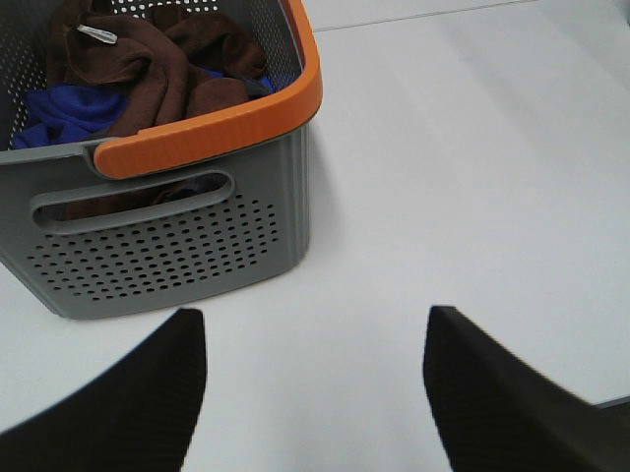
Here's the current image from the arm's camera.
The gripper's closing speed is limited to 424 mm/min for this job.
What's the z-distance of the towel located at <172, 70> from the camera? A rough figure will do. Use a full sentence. The estimated depth of the towel located at <172, 70> from the camera is 18 in.
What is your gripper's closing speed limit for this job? The closing speed limit is 424 mm/min.
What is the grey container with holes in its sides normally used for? It is normally used for holding or carrying laundry and other household items.
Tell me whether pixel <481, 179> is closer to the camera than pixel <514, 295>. No.
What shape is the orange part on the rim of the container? It is a long band that curves around the corner of the rim.
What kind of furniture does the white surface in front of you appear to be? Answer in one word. Table
